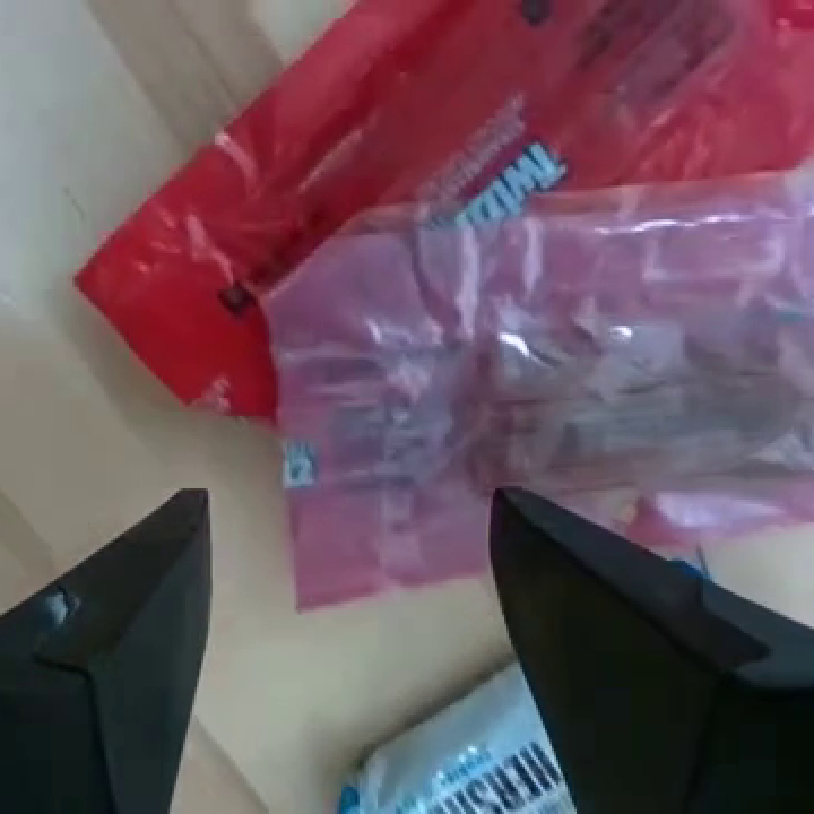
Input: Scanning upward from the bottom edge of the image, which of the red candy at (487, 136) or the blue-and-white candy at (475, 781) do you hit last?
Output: the red candy
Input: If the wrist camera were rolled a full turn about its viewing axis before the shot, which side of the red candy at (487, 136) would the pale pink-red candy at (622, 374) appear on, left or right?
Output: right
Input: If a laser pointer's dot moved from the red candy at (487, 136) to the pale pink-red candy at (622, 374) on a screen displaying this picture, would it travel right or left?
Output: right
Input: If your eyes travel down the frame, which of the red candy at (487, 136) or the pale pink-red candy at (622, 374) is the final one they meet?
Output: the pale pink-red candy
